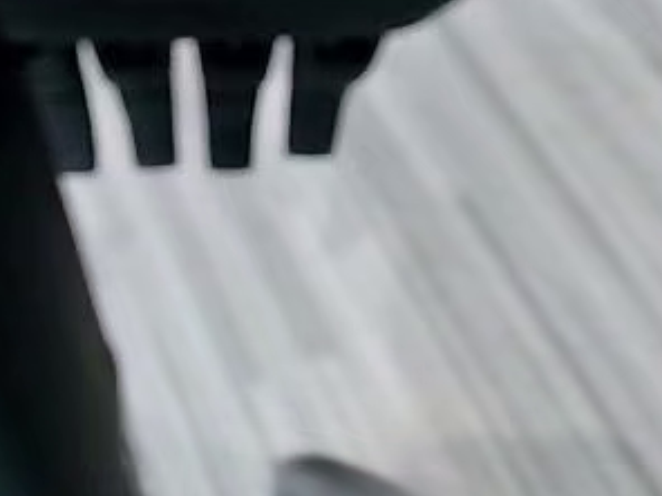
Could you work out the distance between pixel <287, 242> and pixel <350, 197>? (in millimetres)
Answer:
Roughly 75 millimetres.
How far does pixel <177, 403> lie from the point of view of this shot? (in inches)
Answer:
The depth is 25.3 inches.
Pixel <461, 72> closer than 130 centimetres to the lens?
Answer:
Yes
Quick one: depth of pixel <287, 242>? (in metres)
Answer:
0.660 metres from the camera.
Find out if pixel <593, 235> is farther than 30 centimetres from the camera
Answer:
Yes
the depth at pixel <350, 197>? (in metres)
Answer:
I'd estimate 0.662 metres.
